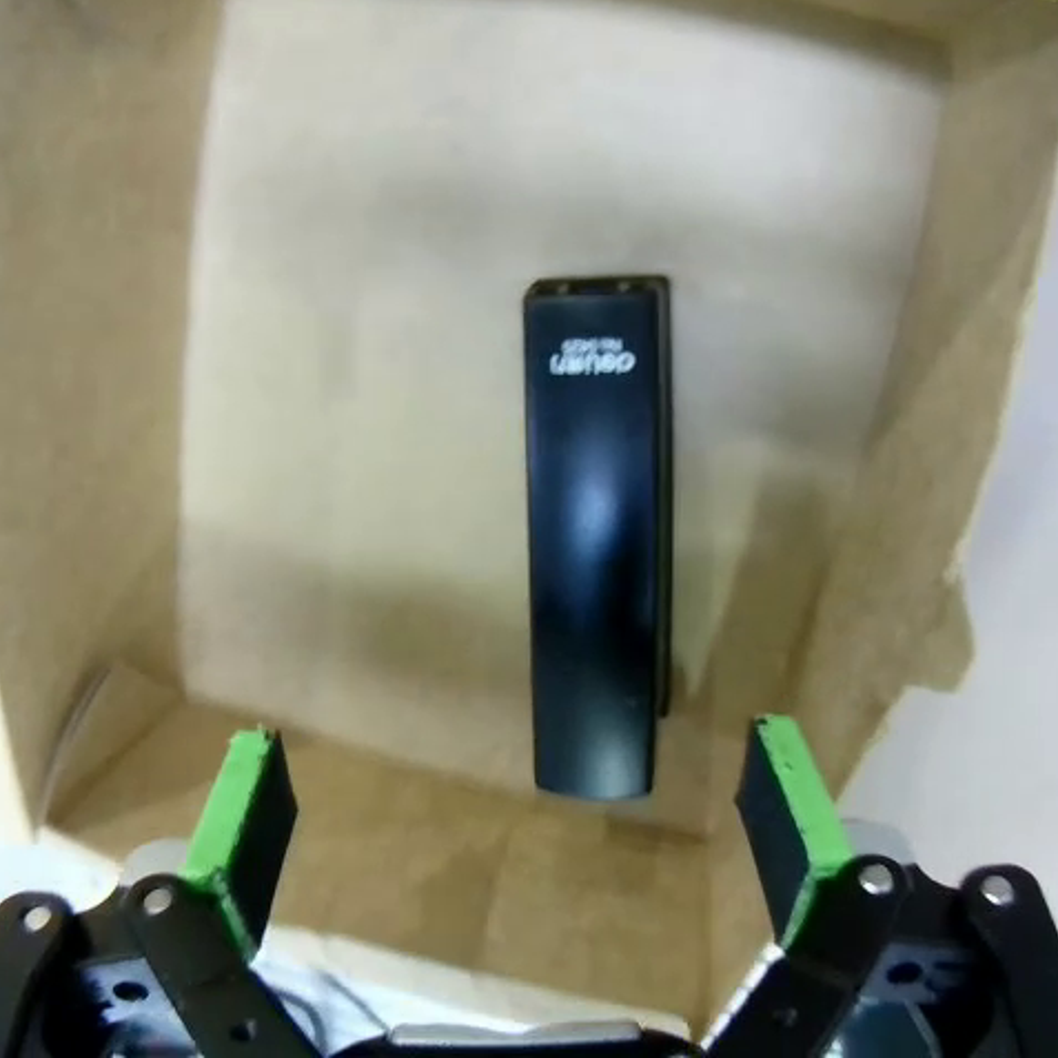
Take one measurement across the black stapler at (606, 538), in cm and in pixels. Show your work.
True size ≈ 3.1 cm
Edges: (529, 540), (671, 538)
Size in the image = sqrt((671 - 529)^2 + (540 - 538)^2) = 142 px
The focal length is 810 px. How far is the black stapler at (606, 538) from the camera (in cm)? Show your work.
Depth = focal length * true size / size in the image = 810 * 3.1 / 142 = 17.7 cm
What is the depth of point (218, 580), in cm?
24.0
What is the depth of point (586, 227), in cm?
18.0
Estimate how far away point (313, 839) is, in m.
0.209
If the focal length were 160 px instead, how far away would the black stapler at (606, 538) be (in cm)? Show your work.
Depth = focal length * true size / size in the image = 160 * 3.1 / 142 = 3.5 cm
